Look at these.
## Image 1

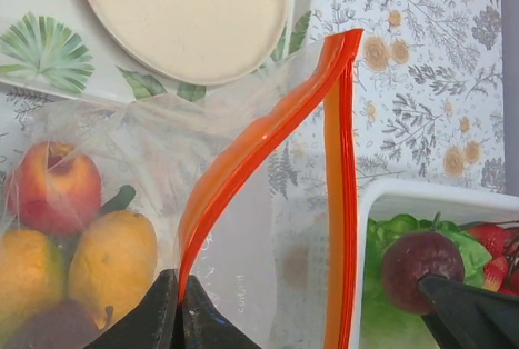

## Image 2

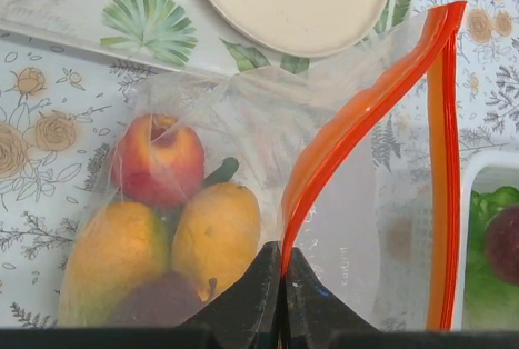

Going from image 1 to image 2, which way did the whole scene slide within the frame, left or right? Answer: Right
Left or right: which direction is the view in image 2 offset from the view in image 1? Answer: Left
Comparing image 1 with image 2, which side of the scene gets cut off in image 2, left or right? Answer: Right
